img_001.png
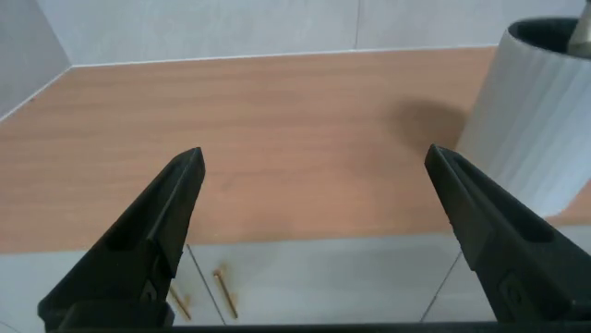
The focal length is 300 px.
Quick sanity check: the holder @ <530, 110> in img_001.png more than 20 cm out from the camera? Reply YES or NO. YES.
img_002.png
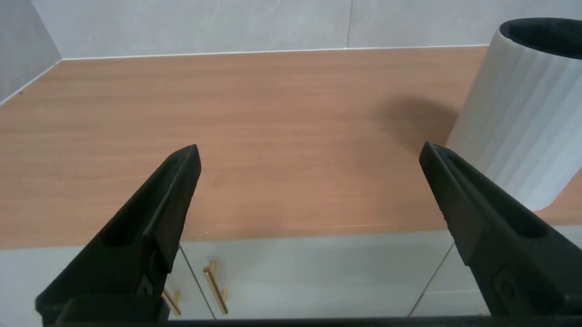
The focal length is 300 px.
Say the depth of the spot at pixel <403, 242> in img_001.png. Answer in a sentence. The camera is 40.4 cm from the spot at pixel <403, 242> in img_001.png.
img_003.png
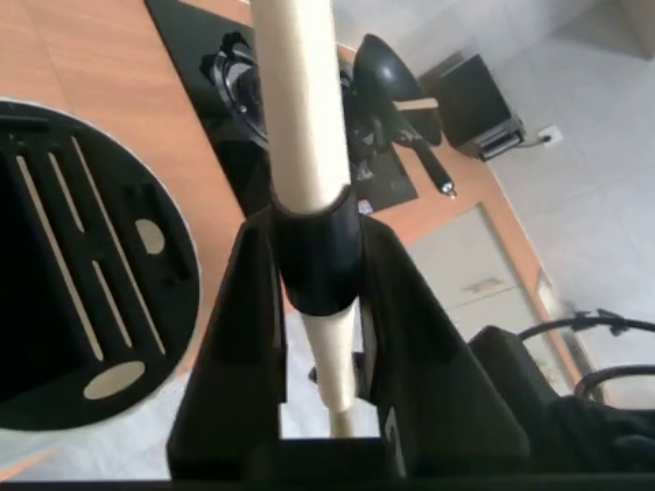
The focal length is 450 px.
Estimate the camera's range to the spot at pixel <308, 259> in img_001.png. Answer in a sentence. I'd estimate 41.9 cm.
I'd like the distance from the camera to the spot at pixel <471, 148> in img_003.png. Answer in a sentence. The camera is 171.4 cm from the spot at pixel <471, 148> in img_003.png.
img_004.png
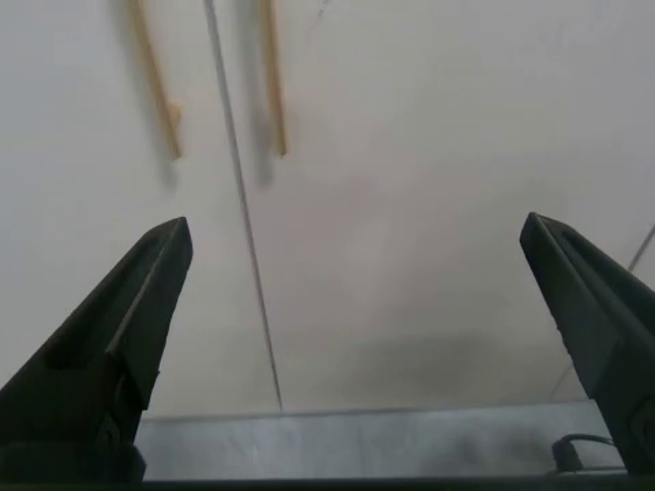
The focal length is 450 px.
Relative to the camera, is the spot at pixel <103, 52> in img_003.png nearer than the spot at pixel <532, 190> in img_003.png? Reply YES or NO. YES.
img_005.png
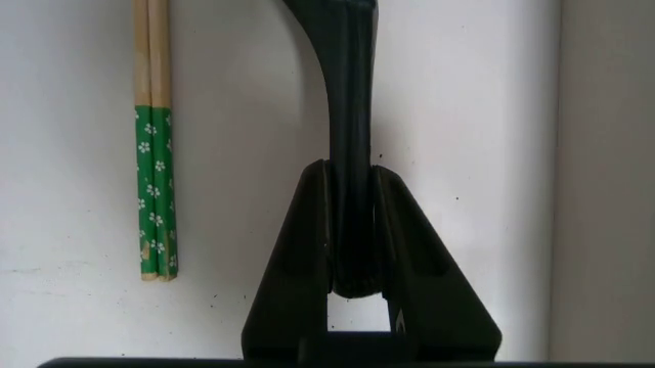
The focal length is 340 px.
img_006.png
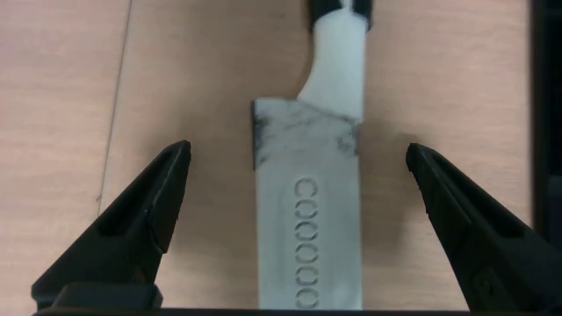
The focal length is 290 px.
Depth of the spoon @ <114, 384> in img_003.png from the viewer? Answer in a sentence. The camera is 15.9 cm from the spoon @ <114, 384> in img_003.png.
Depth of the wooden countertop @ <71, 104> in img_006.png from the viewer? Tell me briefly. Close to 13.4 cm.
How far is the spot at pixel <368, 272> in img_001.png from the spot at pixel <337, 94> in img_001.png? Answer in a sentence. It comes to 36.6 cm.
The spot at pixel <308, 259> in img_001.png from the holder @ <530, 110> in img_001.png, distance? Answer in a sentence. The distance is about 31.7 cm.
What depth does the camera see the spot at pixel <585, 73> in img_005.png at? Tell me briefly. Maybe 14.5 cm.
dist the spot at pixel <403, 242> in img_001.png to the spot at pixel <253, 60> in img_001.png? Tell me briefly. Roughly 61.1 cm.
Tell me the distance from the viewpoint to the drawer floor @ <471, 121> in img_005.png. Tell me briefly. Depth: 16.7 cm.
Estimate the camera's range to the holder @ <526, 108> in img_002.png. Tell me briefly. Approximately 30.5 cm.
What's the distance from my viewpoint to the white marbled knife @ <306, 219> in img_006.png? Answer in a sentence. That's 11.8 cm.
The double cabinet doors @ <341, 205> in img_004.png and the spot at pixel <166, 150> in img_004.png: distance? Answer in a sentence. I'd say 15.3 cm.
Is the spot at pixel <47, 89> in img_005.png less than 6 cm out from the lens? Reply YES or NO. NO.
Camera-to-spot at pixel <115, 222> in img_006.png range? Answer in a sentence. Its depth is about 7.9 cm.
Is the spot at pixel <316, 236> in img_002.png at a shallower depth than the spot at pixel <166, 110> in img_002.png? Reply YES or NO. YES.
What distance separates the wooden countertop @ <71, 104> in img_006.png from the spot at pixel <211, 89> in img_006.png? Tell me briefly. Looks like 6.5 cm.
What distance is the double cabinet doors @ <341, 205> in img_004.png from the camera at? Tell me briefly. 39.5 cm from the camera.
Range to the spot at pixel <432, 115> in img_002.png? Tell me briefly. 55.7 cm from the camera.
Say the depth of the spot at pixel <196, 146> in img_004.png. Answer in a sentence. It's 34.5 cm away.
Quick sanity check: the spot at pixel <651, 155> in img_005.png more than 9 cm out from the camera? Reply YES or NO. YES.
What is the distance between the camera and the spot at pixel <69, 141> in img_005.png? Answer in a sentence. The camera is 14.5 cm from the spot at pixel <69, 141> in img_005.png.
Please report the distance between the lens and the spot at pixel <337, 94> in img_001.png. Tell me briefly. Approximately 63.8 cm.
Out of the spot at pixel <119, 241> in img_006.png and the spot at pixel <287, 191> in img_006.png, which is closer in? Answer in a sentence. It's the spot at pixel <119, 241> in img_006.png.
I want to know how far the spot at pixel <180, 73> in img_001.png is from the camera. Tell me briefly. Estimated at 75.0 cm.
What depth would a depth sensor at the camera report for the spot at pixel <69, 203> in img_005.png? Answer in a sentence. It's 14.5 cm away.
